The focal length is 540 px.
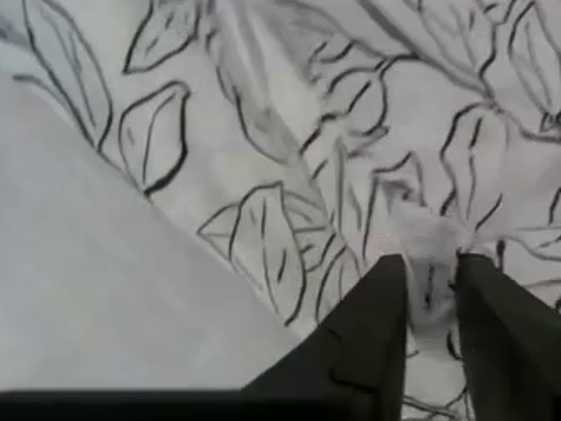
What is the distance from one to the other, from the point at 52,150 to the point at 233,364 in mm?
111

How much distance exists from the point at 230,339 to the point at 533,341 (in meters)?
0.171

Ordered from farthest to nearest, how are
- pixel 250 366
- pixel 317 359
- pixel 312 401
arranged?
pixel 250 366, pixel 317 359, pixel 312 401

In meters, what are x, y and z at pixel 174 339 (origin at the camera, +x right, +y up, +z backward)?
(-0.041, -0.051, -0.230)

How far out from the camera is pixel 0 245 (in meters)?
0.242

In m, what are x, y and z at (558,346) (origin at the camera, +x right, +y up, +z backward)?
(0.034, -0.017, -0.063)

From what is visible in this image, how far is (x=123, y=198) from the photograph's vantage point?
0.747 feet

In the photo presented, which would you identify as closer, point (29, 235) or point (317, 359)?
point (317, 359)

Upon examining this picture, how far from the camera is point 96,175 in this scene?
9.00 inches

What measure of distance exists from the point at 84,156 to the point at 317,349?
18.4 cm

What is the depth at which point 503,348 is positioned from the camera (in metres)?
0.071

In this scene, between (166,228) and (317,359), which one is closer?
(317,359)

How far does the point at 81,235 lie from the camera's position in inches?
9.19

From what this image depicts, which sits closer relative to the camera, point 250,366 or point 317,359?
point 317,359

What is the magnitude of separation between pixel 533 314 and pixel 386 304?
0.021 meters

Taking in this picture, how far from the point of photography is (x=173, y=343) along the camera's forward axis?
230mm

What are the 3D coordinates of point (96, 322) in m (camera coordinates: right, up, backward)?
(-0.072, -0.045, -0.236)

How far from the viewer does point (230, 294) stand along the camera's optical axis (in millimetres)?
222

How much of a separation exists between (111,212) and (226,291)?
55 millimetres

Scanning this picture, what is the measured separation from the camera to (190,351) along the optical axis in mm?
229

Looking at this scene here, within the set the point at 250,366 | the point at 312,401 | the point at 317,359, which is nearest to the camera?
the point at 312,401

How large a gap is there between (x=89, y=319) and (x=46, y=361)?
2.6cm

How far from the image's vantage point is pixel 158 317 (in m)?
0.230
